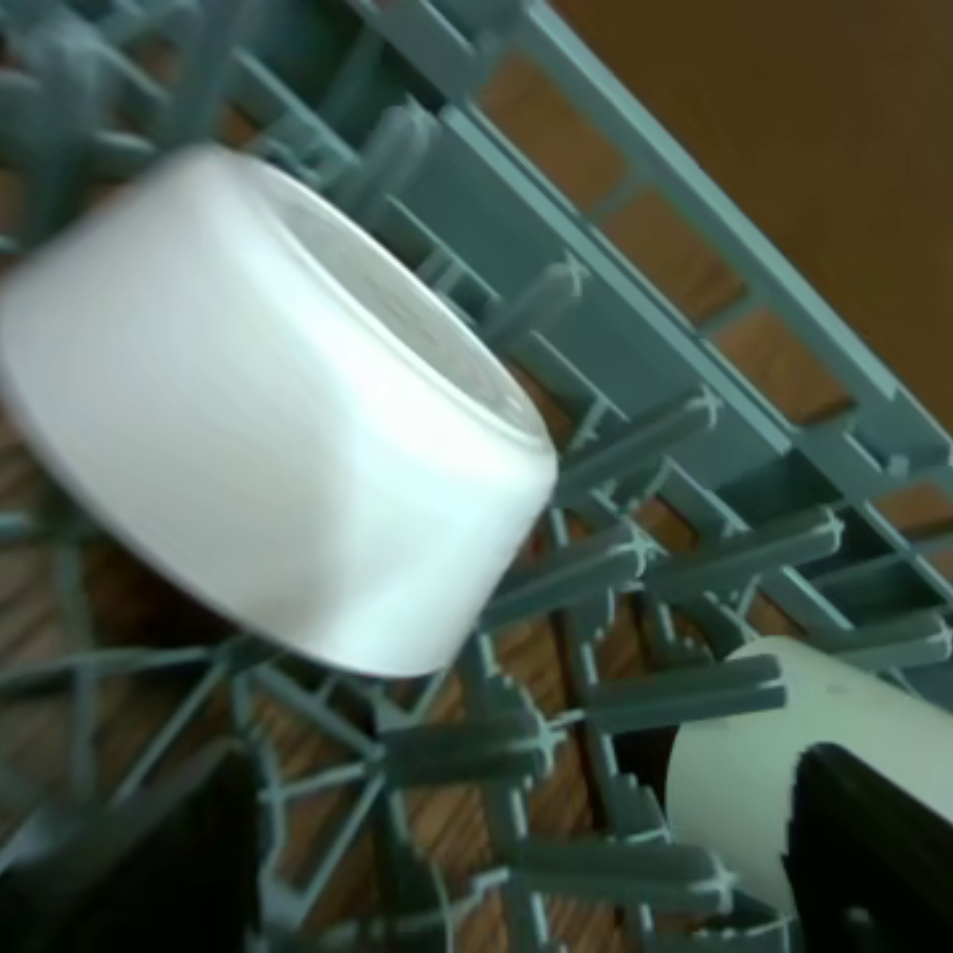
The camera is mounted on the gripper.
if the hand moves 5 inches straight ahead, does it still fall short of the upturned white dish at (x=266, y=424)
no
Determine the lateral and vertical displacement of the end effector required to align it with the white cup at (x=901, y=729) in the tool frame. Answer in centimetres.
9.7 centimetres right / 8.1 centimetres down
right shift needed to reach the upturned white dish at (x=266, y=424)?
no
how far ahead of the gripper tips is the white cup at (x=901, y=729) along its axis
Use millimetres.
approximately 102 millimetres
